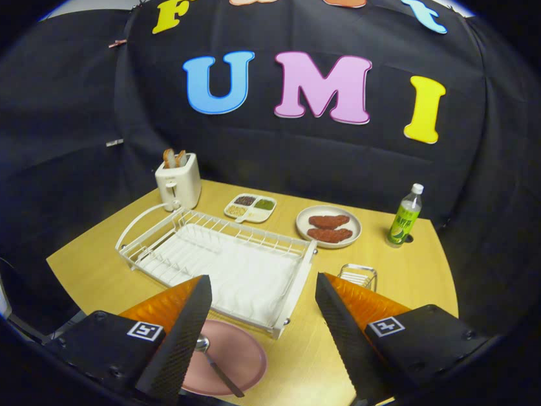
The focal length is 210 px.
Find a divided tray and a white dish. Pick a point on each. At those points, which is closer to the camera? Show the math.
Divided tray: at (250, 207), depth ≈ 69.4 cm
White dish: at (306, 232), depth ≈ 58.4 cm
Comparison: 58.4 < 69.4
Closer: white dish
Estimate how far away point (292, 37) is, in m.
0.55
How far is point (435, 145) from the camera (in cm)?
61.1
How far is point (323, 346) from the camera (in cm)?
26.4
